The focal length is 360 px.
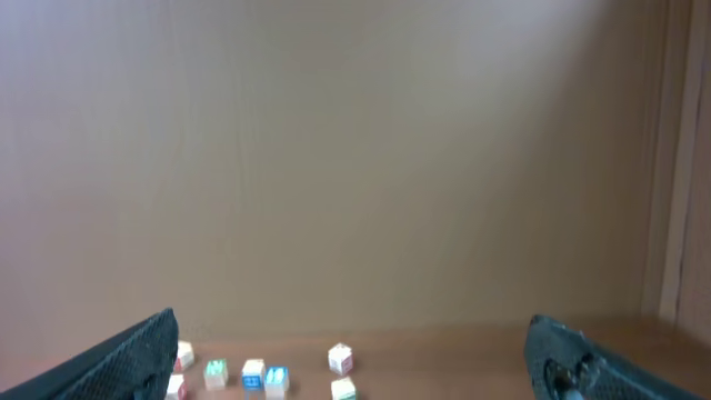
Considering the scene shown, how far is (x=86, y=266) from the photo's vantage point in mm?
693

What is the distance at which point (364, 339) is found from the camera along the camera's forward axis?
2.236ft

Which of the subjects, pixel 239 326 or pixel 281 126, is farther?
pixel 239 326

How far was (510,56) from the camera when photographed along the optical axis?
59.2 cm

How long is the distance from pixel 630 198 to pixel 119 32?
933 millimetres

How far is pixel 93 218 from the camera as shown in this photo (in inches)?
26.40

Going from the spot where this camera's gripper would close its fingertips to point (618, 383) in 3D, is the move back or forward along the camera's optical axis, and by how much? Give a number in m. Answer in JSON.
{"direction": "back", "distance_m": 0.032}

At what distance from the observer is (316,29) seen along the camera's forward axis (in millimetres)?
590

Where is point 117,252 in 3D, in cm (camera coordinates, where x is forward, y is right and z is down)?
(68.6, -45.1, 10.3)

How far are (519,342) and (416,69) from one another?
50.8cm

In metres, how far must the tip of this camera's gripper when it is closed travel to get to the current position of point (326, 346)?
0.626

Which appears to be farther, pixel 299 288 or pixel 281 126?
pixel 299 288

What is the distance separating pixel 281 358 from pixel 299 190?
0.303 m

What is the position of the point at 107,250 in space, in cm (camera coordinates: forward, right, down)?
(68.5, -47.0, 9.9)

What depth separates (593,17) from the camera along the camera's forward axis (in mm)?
577

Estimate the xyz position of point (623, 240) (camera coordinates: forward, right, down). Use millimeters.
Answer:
(661, 503, 77)

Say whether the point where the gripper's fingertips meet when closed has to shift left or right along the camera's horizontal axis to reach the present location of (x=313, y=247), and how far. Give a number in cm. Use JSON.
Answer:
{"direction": "left", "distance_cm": 7.1}

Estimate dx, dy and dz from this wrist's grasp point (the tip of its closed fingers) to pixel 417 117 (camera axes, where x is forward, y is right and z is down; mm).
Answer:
(523, 111, -175)

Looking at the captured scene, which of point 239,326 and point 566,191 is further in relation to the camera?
point 239,326

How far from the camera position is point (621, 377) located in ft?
0.206

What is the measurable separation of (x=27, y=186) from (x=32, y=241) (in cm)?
10.9

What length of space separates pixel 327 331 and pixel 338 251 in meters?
0.171

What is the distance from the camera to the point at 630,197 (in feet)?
2.107

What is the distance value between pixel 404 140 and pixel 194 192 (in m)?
0.390

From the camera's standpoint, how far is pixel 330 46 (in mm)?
595
